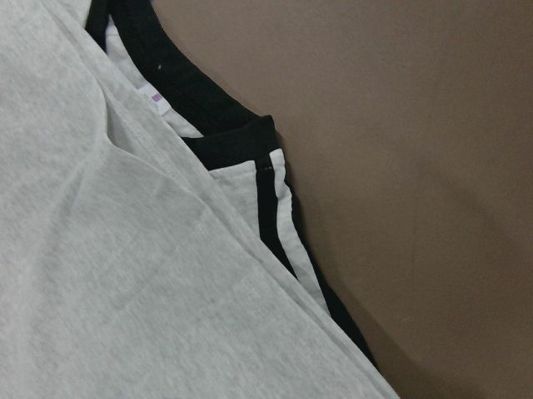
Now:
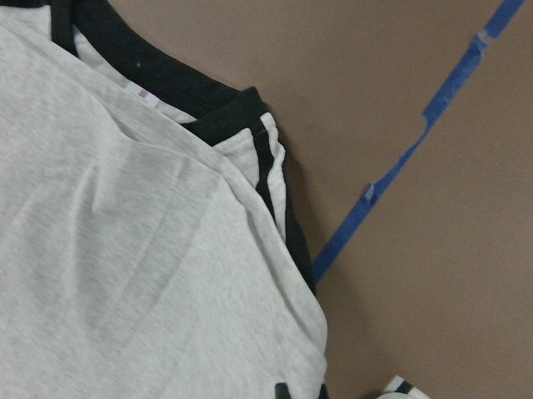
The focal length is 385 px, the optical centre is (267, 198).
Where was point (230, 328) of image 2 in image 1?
out of view
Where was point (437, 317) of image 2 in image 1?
out of view
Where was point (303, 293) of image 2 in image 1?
out of view
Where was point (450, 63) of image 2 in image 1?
out of view
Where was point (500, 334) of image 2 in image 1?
out of view
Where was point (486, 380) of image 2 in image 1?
out of view
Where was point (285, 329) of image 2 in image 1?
out of view
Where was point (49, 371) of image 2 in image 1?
out of view
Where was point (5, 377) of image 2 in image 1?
out of view
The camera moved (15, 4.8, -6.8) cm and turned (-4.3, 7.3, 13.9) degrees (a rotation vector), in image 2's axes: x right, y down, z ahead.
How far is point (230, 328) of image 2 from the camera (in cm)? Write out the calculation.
In image 1: out of view, so can't triangulate
Estimated depth ≈ 23.9 cm
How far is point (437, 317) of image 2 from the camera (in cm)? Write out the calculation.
In image 1: out of view, so can't triangulate
Estimated depth ≈ 24.6 cm
